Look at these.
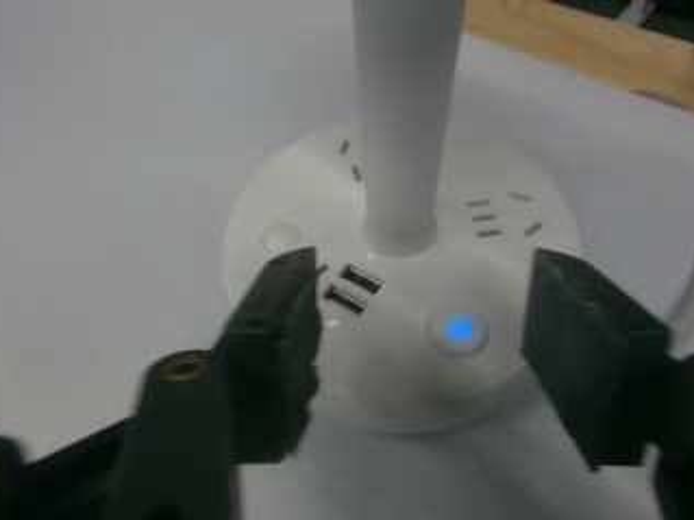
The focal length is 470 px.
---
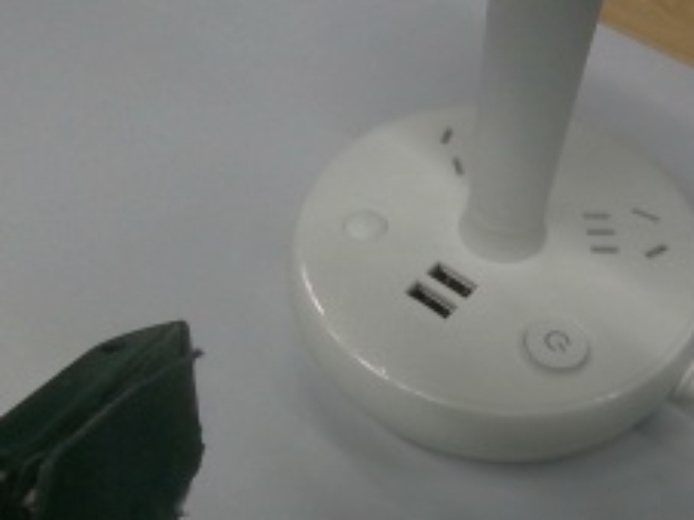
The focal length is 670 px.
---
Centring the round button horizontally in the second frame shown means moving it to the left.
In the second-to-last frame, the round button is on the right.
